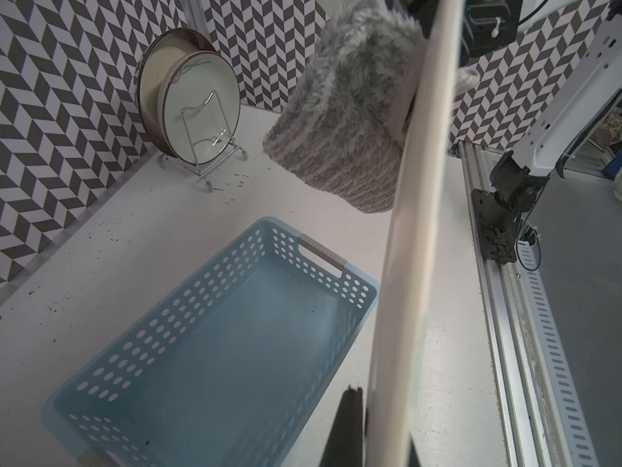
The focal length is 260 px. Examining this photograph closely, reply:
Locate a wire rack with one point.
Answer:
(213,137)

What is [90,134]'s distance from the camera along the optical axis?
507 millimetres

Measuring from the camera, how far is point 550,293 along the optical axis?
15.98 inches

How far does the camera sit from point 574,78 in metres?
0.300

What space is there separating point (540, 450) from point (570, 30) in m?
0.671

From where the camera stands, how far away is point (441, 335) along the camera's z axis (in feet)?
1.226

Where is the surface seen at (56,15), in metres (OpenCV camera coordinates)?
(-0.350, -0.283, 0.433)

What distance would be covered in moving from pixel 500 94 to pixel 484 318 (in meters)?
0.481

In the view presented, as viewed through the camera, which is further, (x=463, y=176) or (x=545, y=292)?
(x=463, y=176)

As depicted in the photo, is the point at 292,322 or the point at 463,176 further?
the point at 463,176

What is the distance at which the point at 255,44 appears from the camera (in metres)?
0.650

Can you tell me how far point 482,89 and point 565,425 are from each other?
2.004ft

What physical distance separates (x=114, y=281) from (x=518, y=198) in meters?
0.656

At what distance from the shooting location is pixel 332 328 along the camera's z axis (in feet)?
1.268

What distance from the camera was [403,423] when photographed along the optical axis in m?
0.059

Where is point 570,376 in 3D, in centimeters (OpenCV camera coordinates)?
(38.4, 19.8, 33.1)

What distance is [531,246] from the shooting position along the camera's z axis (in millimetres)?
462

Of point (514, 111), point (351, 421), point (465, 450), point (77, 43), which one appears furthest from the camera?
point (514, 111)
